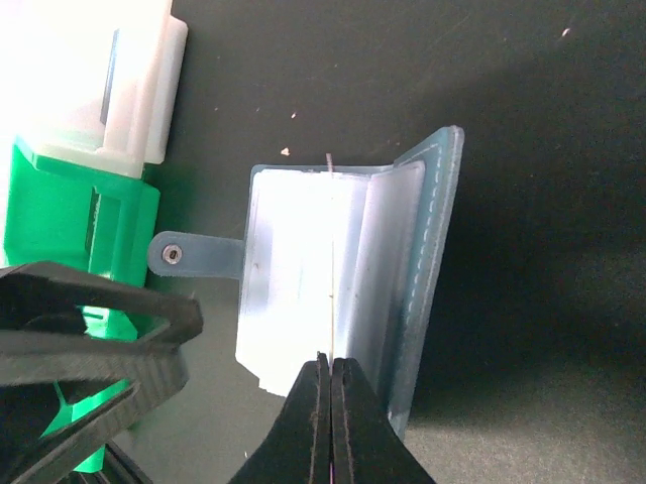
**Question:** depth from camera for the spot at (385, 117)
(a) 22.8 cm
(b) 15.1 cm
**Answer:** b

**Question:** distance camera the spot at (236, 155)
(a) 15.5 cm
(b) 22.7 cm
**Answer:** b

**Question:** The spot at (416, 335) — depth?
(a) 6.9 cm
(b) 10.5 cm
**Answer:** b

**Question:** In terms of depth, which comes first from the camera: the spot at (306, 145) or the spot at (68, 459)?
(a) the spot at (306, 145)
(b) the spot at (68, 459)
**Answer:** b

**Question:** Where along the depth axis is the spot at (445, 443), counting from the camera?
(a) 12.9 cm
(b) 6.2 cm
**Answer:** a

**Question:** Quick check: how far is the spot at (68, 459) from the spot at (385, 117)?
(a) 16.3 cm
(b) 8.5 cm
**Answer:** a

